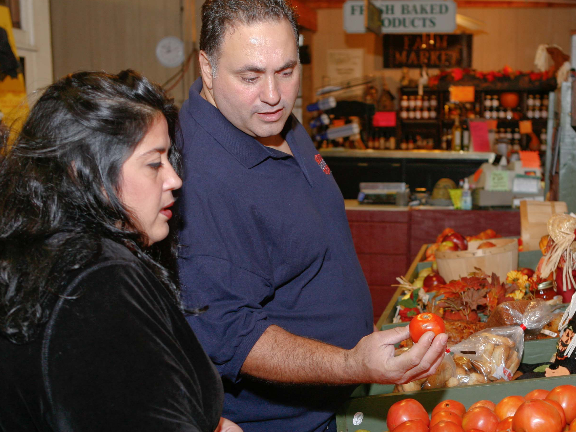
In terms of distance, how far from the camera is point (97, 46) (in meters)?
4.80

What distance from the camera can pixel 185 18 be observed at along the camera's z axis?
18.7 feet

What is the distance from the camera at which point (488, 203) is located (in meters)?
4.56

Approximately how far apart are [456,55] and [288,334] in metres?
9.13

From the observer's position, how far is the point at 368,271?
471cm

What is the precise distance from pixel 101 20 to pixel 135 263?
4591 millimetres

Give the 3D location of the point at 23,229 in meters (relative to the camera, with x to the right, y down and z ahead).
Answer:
(-0.38, 0.02, 0.80)

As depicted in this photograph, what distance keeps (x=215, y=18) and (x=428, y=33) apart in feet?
28.8

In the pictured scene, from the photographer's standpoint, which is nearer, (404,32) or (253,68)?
(253,68)

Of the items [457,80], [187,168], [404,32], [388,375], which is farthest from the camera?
[457,80]

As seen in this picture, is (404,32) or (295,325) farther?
(404,32)

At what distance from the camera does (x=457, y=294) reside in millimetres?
2210

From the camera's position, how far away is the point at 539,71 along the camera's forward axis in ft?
25.2

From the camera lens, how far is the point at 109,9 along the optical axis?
4.90 meters

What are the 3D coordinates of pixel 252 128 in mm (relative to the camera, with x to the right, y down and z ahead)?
(-90, -222, 1418)

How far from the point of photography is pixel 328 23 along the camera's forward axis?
1008cm

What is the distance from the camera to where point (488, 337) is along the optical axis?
1732 millimetres

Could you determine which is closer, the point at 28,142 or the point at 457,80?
the point at 28,142

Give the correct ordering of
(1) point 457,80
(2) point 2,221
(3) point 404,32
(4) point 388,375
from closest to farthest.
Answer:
(2) point 2,221 → (4) point 388,375 → (3) point 404,32 → (1) point 457,80

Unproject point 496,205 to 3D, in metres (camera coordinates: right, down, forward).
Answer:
(1.73, -0.08, 4.56)

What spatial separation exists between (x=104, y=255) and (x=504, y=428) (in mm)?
960

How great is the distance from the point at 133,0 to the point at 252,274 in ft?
15.2

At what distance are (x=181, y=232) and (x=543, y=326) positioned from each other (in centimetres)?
136
